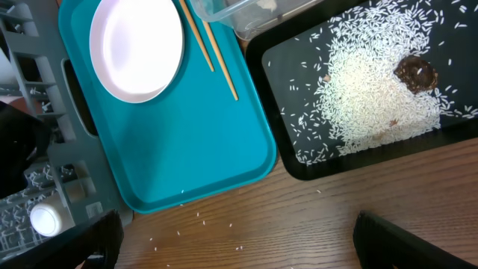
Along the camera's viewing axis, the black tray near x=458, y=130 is 0.26 m out.
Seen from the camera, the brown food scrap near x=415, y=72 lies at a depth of 0.27 m.
